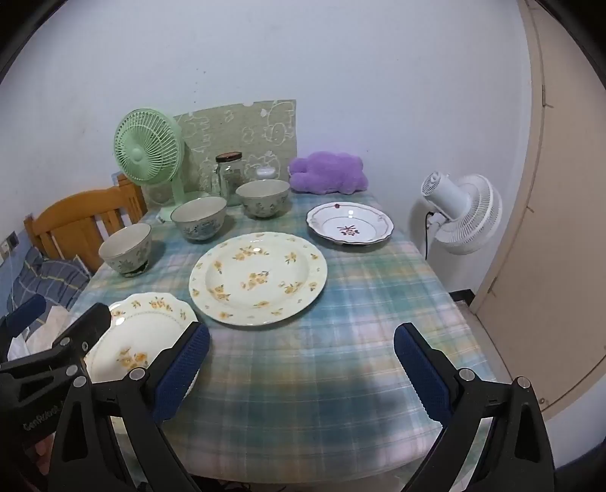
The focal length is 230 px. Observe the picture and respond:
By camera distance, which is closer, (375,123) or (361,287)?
(361,287)

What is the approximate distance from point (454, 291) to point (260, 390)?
1.32 metres

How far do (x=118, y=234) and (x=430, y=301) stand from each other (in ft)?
1.99

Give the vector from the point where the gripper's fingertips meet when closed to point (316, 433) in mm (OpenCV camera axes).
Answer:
(14, 135, 53)

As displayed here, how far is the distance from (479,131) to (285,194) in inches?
32.06

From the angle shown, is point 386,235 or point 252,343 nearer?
point 252,343

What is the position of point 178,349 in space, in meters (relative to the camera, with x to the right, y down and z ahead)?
(-0.049, 0.036, 0.079)

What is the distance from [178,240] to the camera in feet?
1.58

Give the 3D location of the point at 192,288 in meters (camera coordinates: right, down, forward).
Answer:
(-0.156, 0.042, 0.307)

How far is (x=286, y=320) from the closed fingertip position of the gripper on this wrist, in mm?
180

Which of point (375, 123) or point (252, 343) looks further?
point (375, 123)

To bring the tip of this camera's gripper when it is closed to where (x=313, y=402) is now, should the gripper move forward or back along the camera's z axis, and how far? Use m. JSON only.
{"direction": "forward", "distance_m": 0.082}

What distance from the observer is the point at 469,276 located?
1.07m

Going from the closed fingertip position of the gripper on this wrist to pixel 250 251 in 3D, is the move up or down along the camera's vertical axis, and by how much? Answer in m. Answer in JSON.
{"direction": "up", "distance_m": 0.049}

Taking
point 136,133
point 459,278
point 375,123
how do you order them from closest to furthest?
point 136,133
point 375,123
point 459,278

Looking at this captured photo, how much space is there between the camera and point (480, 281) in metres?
1.09

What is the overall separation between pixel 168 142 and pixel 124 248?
255 millimetres

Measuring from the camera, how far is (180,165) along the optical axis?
19.07 inches

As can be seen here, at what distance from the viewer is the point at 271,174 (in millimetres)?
625

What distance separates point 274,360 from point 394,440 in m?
0.16

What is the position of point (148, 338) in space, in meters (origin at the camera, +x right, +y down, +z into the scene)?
(-0.212, 0.110, 0.261)

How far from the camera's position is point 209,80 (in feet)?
1.63

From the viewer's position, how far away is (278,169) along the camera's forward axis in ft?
2.28

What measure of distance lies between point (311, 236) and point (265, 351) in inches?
10.53

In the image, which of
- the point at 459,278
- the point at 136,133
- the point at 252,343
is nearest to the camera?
the point at 252,343

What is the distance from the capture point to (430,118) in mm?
594

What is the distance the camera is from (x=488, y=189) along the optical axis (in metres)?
0.51
